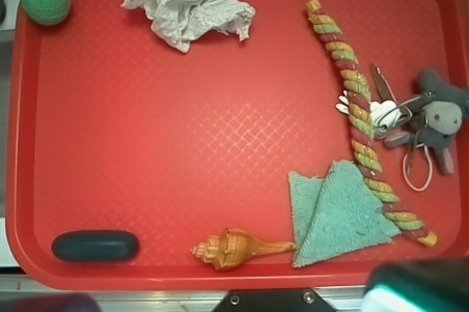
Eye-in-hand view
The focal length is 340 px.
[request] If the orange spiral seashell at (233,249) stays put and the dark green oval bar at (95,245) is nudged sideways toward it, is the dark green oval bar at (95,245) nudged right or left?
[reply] right
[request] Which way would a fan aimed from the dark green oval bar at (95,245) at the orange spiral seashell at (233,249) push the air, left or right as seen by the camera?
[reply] right
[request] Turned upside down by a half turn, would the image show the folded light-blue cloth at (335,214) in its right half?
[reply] no
